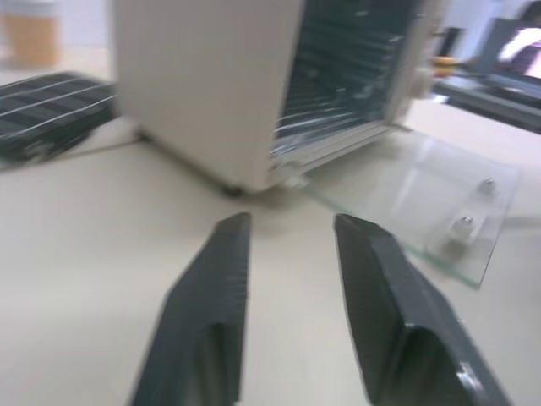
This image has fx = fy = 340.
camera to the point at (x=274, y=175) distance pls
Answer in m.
0.239 m.
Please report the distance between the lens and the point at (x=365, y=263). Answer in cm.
7.2 cm.
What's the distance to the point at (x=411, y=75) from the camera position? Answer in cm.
38.1 cm.
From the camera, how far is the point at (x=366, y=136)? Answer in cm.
34.7 cm.
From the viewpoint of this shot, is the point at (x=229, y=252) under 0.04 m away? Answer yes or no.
No.
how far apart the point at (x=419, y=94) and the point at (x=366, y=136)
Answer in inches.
4.9 in.
